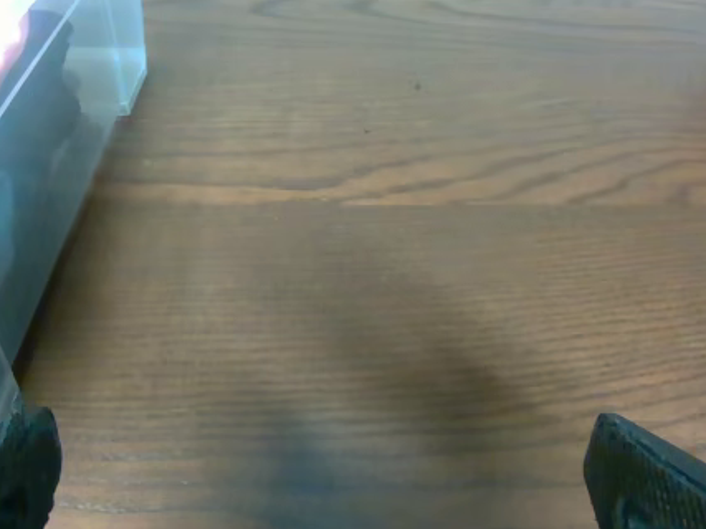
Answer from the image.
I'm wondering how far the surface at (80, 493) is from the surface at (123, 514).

A straight line from the surface at (123, 514) to the surface at (80, 493) would be 0.8 in long.

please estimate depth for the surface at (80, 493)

The camera is separated from the surface at (80, 493) by 7.9 in.

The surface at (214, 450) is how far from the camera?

The estimated depth of the surface at (214, 450) from the camera is 8.5 in.

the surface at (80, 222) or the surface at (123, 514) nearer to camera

For the surface at (80, 222) versus the surface at (123, 514), closer to the camera is the surface at (123, 514).

